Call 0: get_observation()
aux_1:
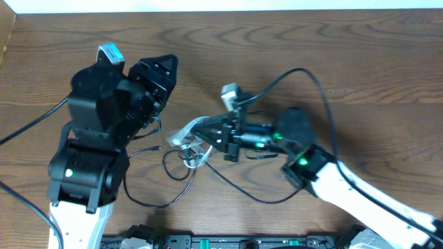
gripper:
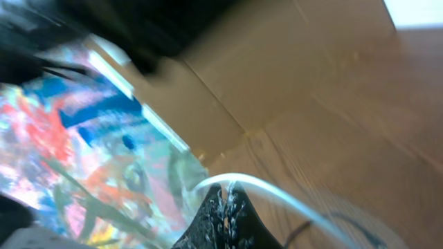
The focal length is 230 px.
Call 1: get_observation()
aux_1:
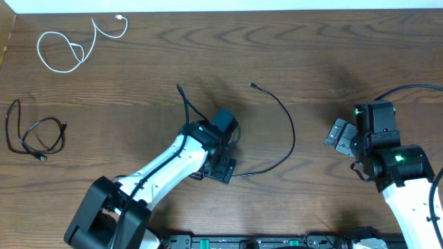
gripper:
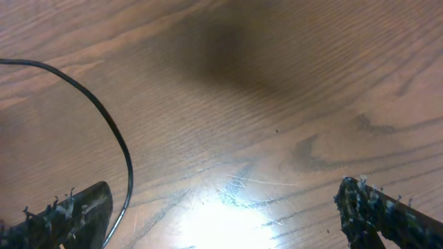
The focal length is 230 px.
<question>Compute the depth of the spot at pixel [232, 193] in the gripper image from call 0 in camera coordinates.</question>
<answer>3 inches.</answer>
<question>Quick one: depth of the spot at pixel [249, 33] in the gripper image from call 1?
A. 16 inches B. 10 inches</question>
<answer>B</answer>
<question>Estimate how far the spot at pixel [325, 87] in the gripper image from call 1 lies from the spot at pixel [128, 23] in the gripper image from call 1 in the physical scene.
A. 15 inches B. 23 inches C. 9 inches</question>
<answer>C</answer>
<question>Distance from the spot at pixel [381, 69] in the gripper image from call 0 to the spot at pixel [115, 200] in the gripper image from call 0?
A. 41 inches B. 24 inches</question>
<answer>A</answer>
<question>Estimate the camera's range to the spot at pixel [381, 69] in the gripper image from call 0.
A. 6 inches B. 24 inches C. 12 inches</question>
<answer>B</answer>
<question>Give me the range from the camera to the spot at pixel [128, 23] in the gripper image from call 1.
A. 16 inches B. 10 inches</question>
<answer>B</answer>
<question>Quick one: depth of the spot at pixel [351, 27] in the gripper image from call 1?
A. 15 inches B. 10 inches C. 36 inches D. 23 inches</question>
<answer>B</answer>
